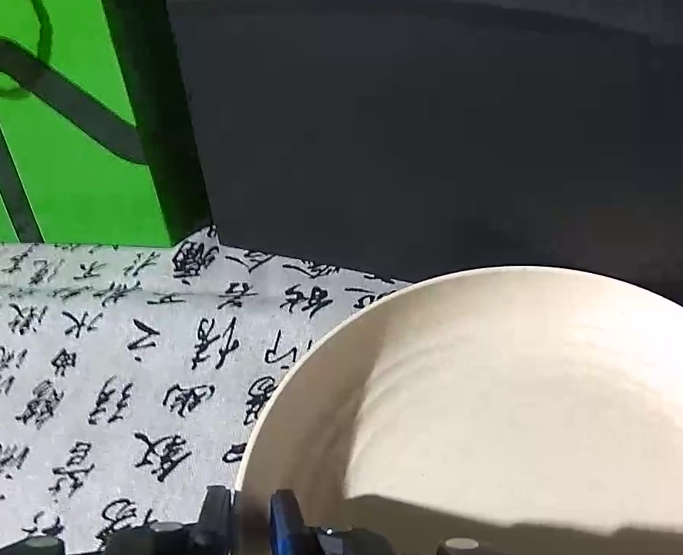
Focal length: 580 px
**How far would I have to move to get from pixel (263, 199) to pixel (105, 210) in a straight line (centimeters)?**
9.3 centimeters.

**How far from pixel (139, 452) is pixel (217, 469) (centimeters)?**
3.2 centimeters.

**Tell me the depth offset from pixel (598, 109) to pixel (105, 210). Use centimeters.**
11.1 centimeters.

**Which is nearer to the camera, would you say: pixel (139, 452) or pixel (263, 199)?**
Pixel (139, 452).

